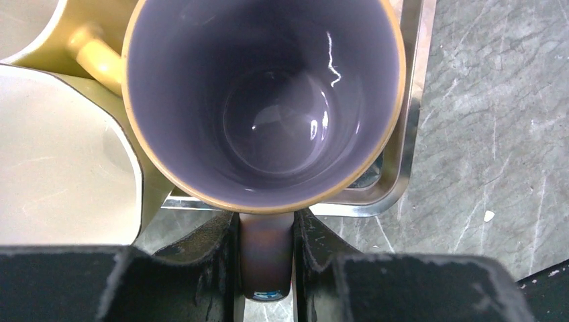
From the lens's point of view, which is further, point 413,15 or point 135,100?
point 413,15

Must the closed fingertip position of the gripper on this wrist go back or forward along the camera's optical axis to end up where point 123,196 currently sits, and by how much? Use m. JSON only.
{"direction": "forward", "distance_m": 0.032}

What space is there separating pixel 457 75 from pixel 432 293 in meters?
0.24

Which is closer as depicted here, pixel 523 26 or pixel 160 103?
pixel 160 103

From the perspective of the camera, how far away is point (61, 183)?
0.15 metres

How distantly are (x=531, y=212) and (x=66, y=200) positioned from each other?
347 mm

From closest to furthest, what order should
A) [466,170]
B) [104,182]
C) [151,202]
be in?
[151,202], [104,182], [466,170]

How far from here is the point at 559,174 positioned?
0.25m

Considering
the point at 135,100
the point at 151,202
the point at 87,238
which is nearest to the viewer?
the point at 135,100

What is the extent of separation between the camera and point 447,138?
23.3 centimetres

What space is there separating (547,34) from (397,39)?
0.757 ft

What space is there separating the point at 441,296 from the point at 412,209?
0.23 m

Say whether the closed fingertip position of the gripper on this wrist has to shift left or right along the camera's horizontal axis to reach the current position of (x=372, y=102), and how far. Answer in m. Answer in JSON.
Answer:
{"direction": "right", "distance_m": 0.038}

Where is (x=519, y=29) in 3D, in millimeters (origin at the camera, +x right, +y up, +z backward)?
(183, 103, -223)

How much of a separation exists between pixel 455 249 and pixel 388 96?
0.22 metres

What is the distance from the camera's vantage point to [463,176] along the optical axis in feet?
0.79

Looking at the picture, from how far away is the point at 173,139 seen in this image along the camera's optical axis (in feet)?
0.34

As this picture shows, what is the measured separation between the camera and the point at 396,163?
224 mm

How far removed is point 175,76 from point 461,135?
22.4cm

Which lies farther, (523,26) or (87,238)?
(523,26)

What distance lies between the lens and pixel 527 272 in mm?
261

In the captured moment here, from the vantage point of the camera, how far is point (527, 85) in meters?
0.23

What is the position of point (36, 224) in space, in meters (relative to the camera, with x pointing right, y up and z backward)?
(-0.111, -0.028, -0.129)

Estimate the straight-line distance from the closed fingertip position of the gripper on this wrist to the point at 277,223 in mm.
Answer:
50

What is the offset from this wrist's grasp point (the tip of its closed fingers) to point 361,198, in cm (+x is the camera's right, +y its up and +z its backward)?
(6.7, -1.0, -7.8)

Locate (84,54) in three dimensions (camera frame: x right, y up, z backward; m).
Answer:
(-0.079, 0.043, -0.113)

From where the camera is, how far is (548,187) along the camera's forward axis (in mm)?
248
